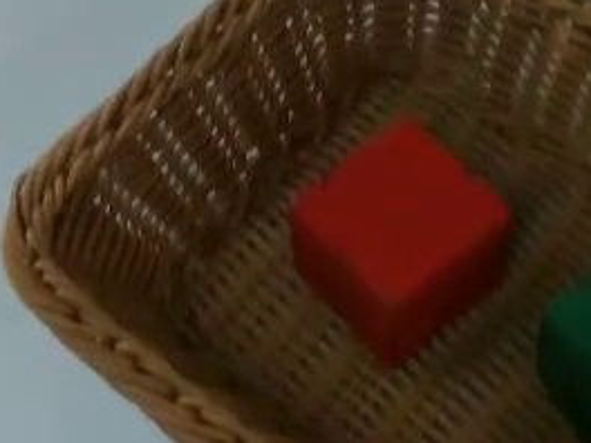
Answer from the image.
Prompt: From the camera's point of view, is the spot at x=151, y=137 or the spot at x=218, y=426 farther away?
Response: spot at x=151, y=137

Prompt: The spot at x=151, y=137 is how far from the spot at x=238, y=7 (inches)? Number only.
Response: 2.0

Prompt: Give the depth of the spot at x=386, y=41 relative to the camera. (in inches) Number only.
Response: 19.2

Prompt: Guess how far the spot at x=52, y=417 is from the lens. (in inches) Number only.
Response: 17.8

Prompt: How distant is the spot at x=312, y=1 from the spot at x=218, y=426 (inches)? Number only.
Response: 6.2

